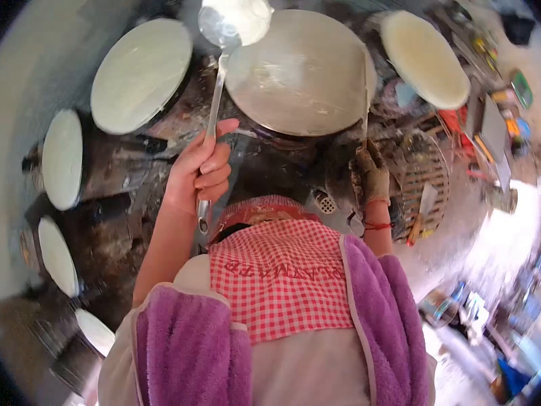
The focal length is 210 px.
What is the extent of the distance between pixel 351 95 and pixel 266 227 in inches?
14.35

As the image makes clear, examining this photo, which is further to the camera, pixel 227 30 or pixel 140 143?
pixel 140 143

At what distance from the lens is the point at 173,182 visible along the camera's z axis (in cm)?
25.5

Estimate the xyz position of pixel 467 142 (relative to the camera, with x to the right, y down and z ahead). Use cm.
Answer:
(131.5, -40.1, 86.5)

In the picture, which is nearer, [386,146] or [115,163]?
[386,146]

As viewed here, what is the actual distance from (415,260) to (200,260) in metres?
1.84

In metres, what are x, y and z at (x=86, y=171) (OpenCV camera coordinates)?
(-0.686, -0.114, 0.536)

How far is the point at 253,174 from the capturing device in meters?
1.25

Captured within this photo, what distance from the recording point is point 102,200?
752mm

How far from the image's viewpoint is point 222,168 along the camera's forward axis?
261mm

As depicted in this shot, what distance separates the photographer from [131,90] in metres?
0.40

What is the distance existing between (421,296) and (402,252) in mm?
756

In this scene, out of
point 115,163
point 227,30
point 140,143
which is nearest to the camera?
point 227,30

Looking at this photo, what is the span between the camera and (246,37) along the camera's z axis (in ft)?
0.73

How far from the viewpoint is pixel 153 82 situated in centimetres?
41.1

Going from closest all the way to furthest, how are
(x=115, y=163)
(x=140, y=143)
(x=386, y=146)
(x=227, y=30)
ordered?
(x=227, y=30) → (x=386, y=146) → (x=115, y=163) → (x=140, y=143)

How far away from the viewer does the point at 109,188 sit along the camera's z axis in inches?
27.22

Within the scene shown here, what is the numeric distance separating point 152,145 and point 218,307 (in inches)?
37.41

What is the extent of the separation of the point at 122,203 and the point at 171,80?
78.0 centimetres

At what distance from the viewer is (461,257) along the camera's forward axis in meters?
1.49

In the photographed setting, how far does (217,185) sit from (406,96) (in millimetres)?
697

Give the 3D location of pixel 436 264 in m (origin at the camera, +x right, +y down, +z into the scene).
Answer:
(1.572, 0.588, 1.444)
